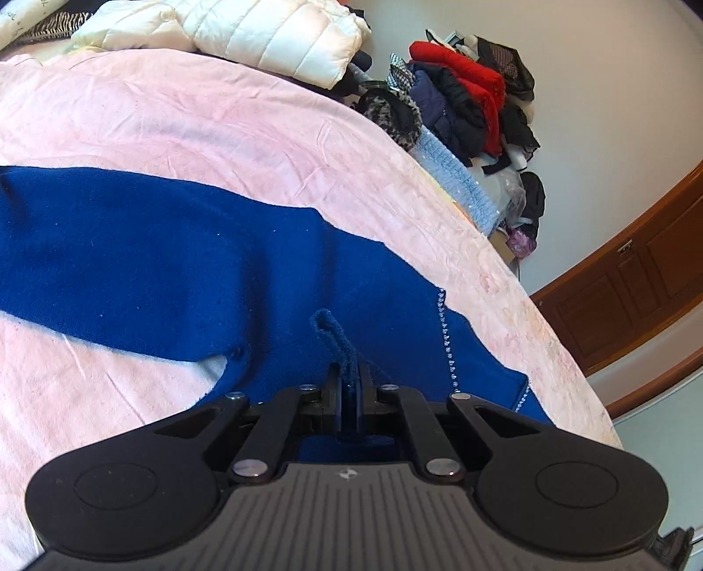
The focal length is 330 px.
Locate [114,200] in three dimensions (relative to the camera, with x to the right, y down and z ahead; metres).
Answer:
(-0.146, -0.056, 0.163)

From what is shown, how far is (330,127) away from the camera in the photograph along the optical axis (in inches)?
15.77

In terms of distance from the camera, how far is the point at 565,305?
2006 millimetres

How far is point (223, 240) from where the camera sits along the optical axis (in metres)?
0.21

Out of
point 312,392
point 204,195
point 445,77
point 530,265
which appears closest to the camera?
point 312,392

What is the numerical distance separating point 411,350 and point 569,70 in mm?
2244

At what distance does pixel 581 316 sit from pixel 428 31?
2176 millimetres

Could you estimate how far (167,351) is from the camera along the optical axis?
0.513ft

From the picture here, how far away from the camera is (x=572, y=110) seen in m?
1.48

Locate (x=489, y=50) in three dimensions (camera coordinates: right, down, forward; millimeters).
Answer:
(748, -1264, 1264)

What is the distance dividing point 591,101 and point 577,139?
0.29 meters

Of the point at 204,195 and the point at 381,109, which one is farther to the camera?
the point at 381,109

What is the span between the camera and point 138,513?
0.04 m

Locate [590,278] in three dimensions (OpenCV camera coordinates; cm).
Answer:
(169.9, -8.8, 183.7)

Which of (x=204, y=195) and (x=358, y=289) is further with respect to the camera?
(x=358, y=289)

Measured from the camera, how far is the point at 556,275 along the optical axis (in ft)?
6.52

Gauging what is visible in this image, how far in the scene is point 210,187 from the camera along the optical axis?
0.22m

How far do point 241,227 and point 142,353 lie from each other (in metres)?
0.11

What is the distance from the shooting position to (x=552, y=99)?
1.51 m

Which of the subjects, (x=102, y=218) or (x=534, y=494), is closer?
(x=534, y=494)

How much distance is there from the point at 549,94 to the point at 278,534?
7.656 ft

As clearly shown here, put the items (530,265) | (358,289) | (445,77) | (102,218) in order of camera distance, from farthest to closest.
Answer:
(530,265), (445,77), (358,289), (102,218)

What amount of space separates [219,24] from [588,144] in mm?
2151
